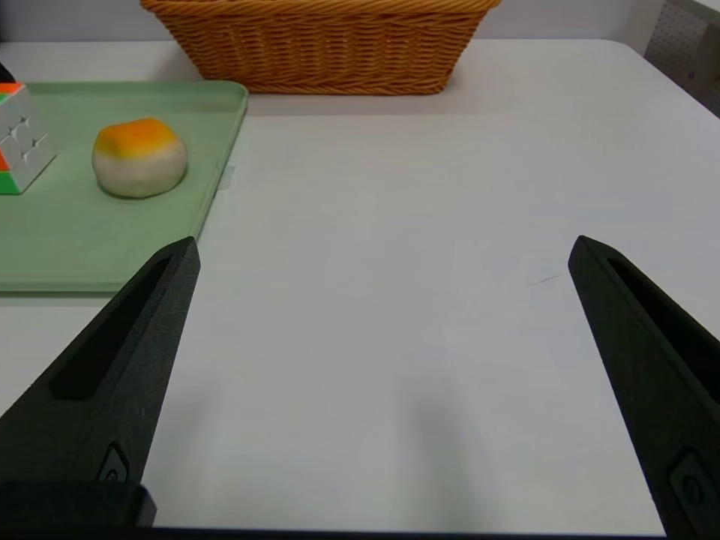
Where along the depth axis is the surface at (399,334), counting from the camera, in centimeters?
24.5 centimeters
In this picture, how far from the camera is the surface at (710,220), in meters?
0.321 meters
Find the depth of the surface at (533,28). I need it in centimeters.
57.5 centimeters
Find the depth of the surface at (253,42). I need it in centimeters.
40.8 centimeters
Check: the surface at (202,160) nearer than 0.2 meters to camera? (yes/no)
No
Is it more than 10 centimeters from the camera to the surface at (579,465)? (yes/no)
Yes
